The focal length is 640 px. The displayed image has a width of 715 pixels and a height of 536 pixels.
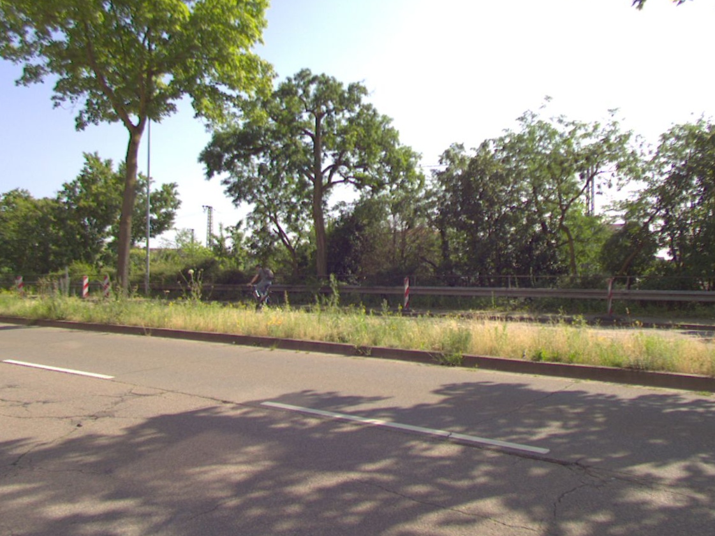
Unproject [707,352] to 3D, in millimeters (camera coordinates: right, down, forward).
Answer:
(4261, 999, 7775)

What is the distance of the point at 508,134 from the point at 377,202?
33.4ft

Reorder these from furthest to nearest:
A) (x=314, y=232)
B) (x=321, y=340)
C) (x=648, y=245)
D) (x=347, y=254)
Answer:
(x=314, y=232) → (x=347, y=254) → (x=648, y=245) → (x=321, y=340)

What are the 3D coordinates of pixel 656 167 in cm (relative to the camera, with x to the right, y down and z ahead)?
(1047, -342, 2224)

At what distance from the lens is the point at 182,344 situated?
37.3ft

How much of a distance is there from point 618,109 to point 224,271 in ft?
70.0

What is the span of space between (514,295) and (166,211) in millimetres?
22831

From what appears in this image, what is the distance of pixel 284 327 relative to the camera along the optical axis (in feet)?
38.5

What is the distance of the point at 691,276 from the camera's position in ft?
64.8

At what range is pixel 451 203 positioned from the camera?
26328 millimetres

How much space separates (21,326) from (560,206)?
763 inches

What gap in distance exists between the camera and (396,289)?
25858 millimetres

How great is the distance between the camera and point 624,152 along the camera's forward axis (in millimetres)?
23447

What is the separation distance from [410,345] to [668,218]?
64.5ft

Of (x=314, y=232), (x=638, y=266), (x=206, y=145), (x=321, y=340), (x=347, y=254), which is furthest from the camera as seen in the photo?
(x=314, y=232)

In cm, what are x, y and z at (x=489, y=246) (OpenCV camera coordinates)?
(516, -82, 2477)

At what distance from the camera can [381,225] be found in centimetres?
3289

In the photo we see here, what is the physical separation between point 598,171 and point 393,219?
1065cm

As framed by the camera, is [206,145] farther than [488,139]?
Yes

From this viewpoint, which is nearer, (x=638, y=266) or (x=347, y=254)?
(x=638, y=266)

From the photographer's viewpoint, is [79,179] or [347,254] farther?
[79,179]

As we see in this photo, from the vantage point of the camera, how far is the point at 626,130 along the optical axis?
71.2ft

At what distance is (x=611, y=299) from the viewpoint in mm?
21117
